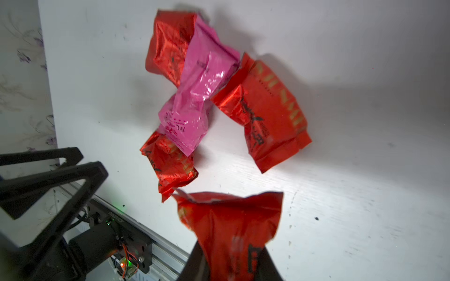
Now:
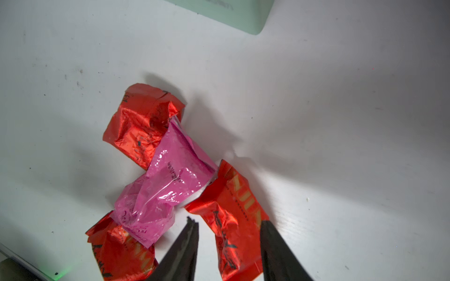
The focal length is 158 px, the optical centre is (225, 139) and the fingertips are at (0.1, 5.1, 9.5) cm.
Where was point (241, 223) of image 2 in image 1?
[265, 99]
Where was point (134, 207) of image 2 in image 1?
[173, 108]
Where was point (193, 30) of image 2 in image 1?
out of view
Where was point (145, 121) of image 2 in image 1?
[175, 32]
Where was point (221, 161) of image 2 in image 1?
[243, 54]
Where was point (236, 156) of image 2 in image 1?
[258, 55]
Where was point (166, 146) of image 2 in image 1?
[193, 43]
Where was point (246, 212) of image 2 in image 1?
[270, 90]
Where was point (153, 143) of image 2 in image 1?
[184, 57]
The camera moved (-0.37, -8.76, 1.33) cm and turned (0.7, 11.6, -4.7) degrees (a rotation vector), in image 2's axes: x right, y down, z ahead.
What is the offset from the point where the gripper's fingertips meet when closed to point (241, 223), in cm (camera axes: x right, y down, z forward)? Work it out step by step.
Match in image 1: (265, 99)
Lens distortion: small
With the camera's turn undone = (265, 99) rotated by (-0.7, -11.6, 4.7) degrees = (235, 104)
Disparity in y = 104 − 223 = -119 px
Pixels from centre = 104 − 139 = -35 px
Depth = (focal length × move down − pixels from centre × move ahead) ÷ disparity = (158 × (-8.76) − (-35) × 1.33) ÷ (-119) = (-1384.08 − (-46.55)) ÷ (-119) = -1337.53 ÷ (-119) = 11.2 cm
Right of the camera ≈ 1.1 cm
Down from the camera ≈ 5.6 cm
From the fingertips = (right, down, depth) − fingertips = (1.1, 5.6, 11.2) − (0.1, 5.1, 9.5) = (1.0, 0.5, 1.7) cm
Is that point where the fingertips would close? maybe
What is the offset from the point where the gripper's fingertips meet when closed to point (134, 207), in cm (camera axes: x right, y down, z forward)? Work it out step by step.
Match in image 1: (173, 108)
Lens distortion: small
With the camera's turn undone = (173, 108) rotated by (-0.7, -11.6, 4.7) degrees = (138, 101)
Disparity in y = 101 − 207 = -106 px
Pixels from centre = 101 − 139 = -38 px
Depth = (focal length × move down − pixels from centre × move ahead) ÷ disparity = (158 × (-8.76) − (-38) × 1.33) ÷ (-106) = (-1384.08 − (-50.54)) ÷ (-106) = -1333.54 ÷ (-106) = 12.6 cm
Right of the camera ≈ -7.3 cm
Down from the camera ≈ 5.0 cm
From the fingertips = (right, down, depth) − fingertips = (-7.3, 5.0, 12.6) − (0.1, 5.1, 9.5) = (-7.4, -0.1, 3.1) cm
Is that point where the fingertips would close? no
